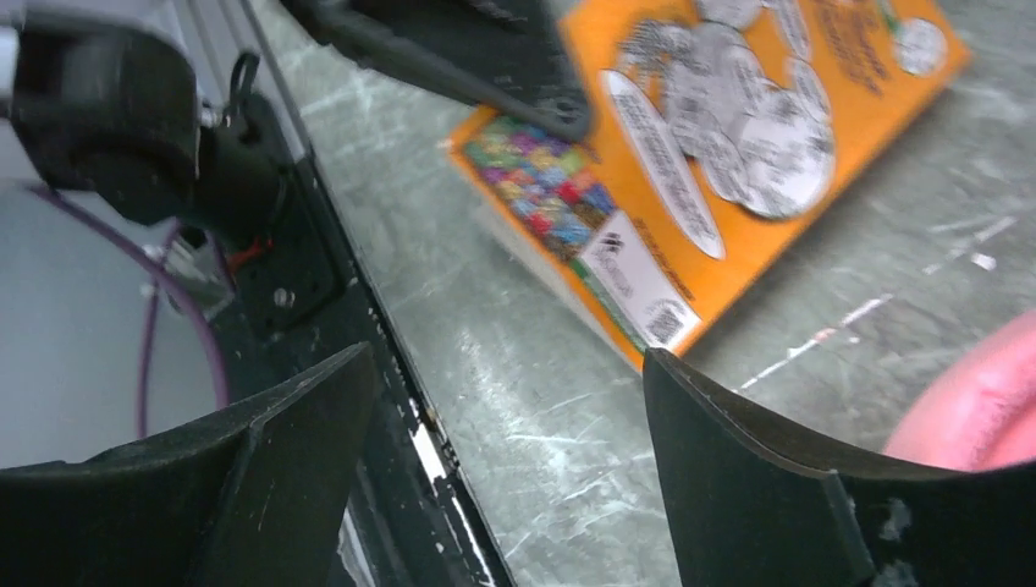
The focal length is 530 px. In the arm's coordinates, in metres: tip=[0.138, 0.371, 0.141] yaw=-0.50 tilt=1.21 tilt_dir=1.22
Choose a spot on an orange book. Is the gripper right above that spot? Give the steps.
Orange book: at (756, 92)
Going straight down, the gripper lands at: (615, 401)
Gap right in the image ≈ 0.079 m
Gap up in the image ≈ 0.104 m
Image right, in the arm's axes = (cos(yaw), sin(yaw)) = (cos(-0.50), sin(-0.50)) = (0.878, -0.479)
Image up, in the arm's axes = (-sin(yaw), cos(yaw)) = (0.479, 0.878)
Move = gap right × image right + gap up × image up = 0.079 × (0.878, -0.479) + 0.104 × (0.479, 0.878) = (0.119, 0.053) m
Target = tip + move = (0.138, 0.371) + (0.119, 0.053) = (0.257, 0.424) m
Length of the move = √(0.119² + 0.053²) = 0.130 m
Lined up (within 0.02 m)? 0.130 ≥ 0.02, so no
